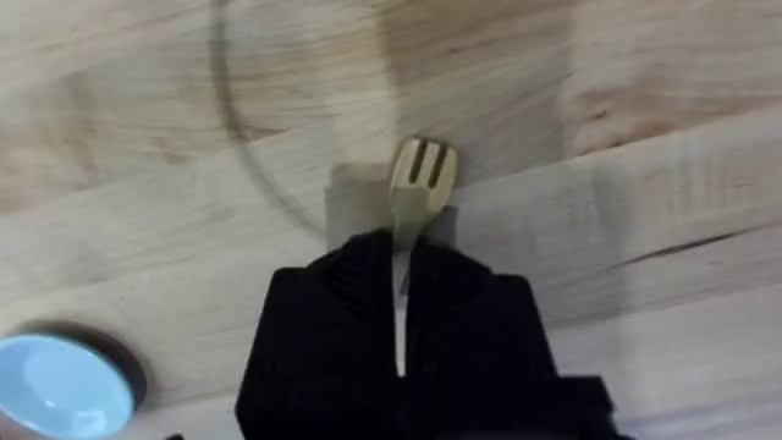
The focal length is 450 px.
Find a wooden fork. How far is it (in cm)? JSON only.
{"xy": [420, 177], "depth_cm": 19.0}
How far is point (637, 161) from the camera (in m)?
0.19
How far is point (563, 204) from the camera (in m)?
0.20
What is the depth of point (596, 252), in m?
0.21
